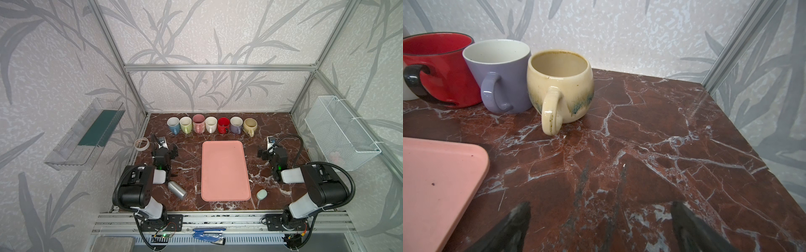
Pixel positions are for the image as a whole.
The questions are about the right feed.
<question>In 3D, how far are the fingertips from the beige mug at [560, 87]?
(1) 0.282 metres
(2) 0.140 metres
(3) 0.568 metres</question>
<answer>2</answer>
